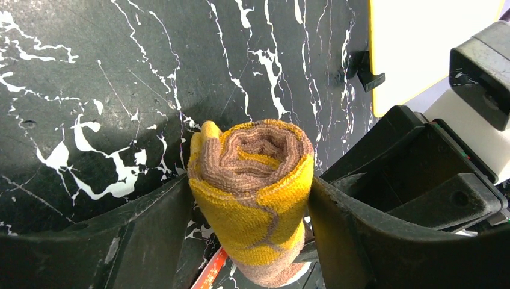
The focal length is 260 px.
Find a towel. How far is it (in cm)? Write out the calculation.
Pixel: (250, 165)
Endpoints: (195, 197), (305, 206)
Apparent size = √((305 − 195)² + (206 − 197)²) = 110 px
True size ≈ 5.1 cm
Depth = focal length × true size ÷ apparent size = 260 × 5.1 ÷ 110 = 12.1 cm
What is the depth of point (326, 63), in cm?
27.5
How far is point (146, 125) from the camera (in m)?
0.124
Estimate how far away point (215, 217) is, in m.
0.115
